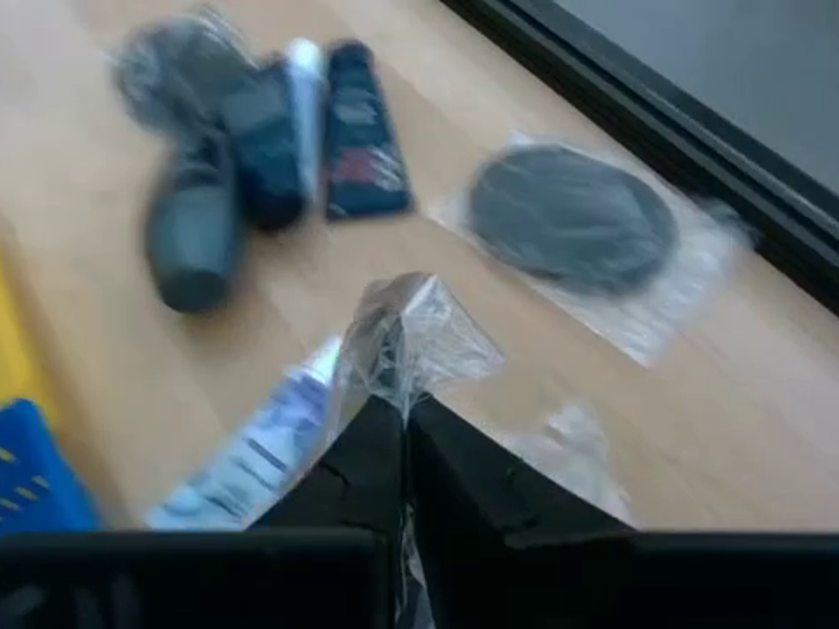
Should the end effector go left or right so it's aligned with the dark bottle @ 193,229?
=> left
Does the TCP fall short of the dark bottle @ 193,229 after 9.3 centimeters along its heading? Return a boolean.
=> true
